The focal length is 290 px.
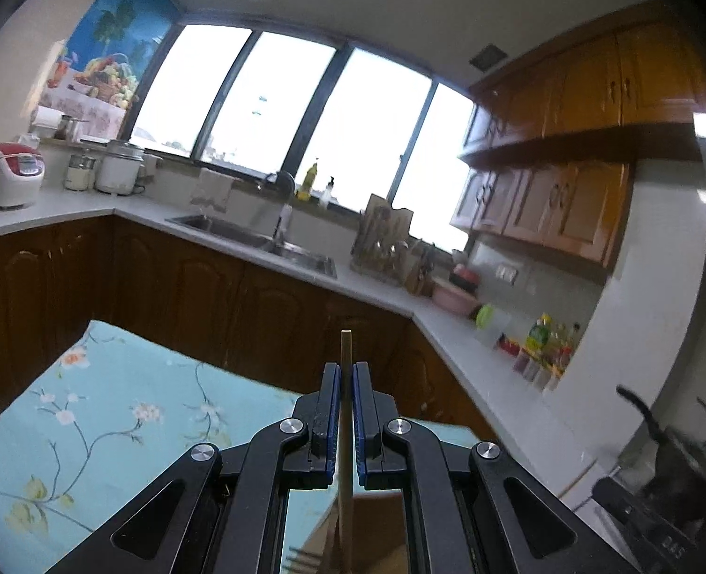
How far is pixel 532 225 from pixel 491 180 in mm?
515

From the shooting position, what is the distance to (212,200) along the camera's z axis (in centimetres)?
147.2

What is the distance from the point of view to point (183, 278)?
3.443 feet

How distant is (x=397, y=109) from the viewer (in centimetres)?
165.6

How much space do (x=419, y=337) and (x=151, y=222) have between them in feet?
3.907

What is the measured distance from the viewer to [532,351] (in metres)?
0.933

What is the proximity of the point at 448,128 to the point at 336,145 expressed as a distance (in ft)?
2.620

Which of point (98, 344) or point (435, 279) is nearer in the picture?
point (98, 344)

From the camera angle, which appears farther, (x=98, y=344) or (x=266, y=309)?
(x=266, y=309)

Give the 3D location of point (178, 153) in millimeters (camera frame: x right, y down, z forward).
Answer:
(-1142, -900, 1513)

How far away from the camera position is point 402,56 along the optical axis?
150.2cm

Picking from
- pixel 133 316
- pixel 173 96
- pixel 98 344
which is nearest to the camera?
pixel 98 344

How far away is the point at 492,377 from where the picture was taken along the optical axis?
30.74 inches

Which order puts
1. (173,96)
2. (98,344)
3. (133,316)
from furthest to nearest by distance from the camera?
(173,96), (133,316), (98,344)

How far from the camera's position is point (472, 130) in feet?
4.871

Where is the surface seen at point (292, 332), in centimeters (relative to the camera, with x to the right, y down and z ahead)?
(-24.8, 18.7, 116.5)

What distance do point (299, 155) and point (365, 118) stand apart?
49.5 cm

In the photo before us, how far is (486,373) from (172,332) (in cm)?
125.4

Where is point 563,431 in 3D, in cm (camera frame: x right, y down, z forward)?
(57.3, 38.1, 55.3)

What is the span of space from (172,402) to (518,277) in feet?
5.112

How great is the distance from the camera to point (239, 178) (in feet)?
4.918

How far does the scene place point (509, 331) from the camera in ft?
4.225

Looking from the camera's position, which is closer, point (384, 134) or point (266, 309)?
point (266, 309)
